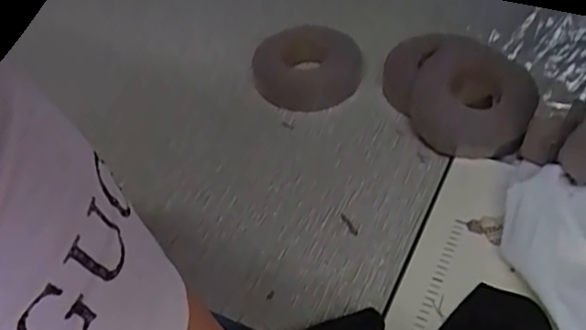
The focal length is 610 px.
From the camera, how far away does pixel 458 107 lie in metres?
0.45

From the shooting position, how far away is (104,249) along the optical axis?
19.8cm

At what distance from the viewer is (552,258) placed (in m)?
0.40

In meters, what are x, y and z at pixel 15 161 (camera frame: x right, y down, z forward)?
(-0.083, -0.001, 0.182)

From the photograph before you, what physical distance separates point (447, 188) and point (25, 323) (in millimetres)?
309

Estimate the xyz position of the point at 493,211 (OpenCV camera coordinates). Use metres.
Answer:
(0.136, 0.031, 0.415)

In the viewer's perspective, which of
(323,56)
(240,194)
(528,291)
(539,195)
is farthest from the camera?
(323,56)

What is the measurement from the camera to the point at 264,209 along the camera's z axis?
0.45 metres

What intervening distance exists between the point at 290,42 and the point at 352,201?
173 millimetres

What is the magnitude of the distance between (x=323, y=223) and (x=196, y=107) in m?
0.17

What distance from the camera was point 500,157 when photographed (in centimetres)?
45.0

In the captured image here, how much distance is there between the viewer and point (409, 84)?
0.49m

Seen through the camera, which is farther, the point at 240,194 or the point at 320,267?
the point at 240,194

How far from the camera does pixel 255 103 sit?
0.52 m

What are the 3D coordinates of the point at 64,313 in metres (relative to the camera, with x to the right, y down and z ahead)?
(-0.069, 0.045, 0.186)

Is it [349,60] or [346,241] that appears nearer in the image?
[346,241]

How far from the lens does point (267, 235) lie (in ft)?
1.41

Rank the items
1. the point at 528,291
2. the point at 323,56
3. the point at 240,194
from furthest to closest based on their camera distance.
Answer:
the point at 323,56, the point at 240,194, the point at 528,291

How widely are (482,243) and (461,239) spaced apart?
14mm

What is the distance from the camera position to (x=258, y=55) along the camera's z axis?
1.739 ft

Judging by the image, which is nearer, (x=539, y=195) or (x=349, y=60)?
(x=539, y=195)

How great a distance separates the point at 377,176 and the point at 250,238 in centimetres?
10.5

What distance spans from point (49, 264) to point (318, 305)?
9.00 inches
